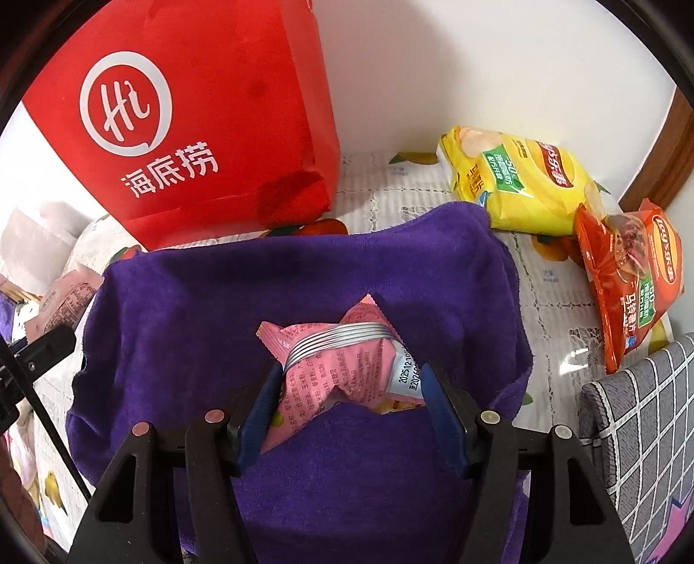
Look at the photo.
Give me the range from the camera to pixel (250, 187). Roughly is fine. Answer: 0.17m, roughly.
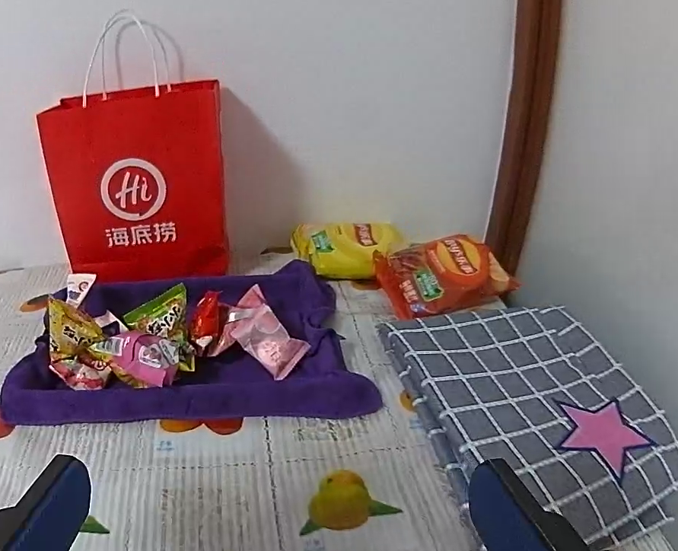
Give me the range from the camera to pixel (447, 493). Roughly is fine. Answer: 0.38m, roughly.
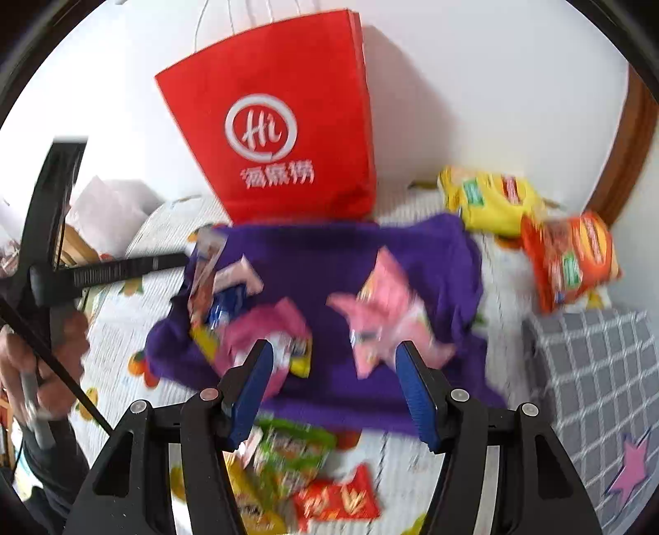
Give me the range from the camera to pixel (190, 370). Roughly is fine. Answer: 0.23m, roughly.
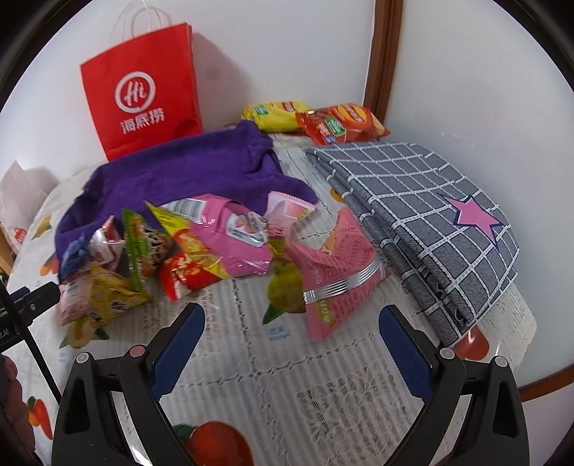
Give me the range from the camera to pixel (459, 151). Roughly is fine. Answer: 0.35m, roughly.
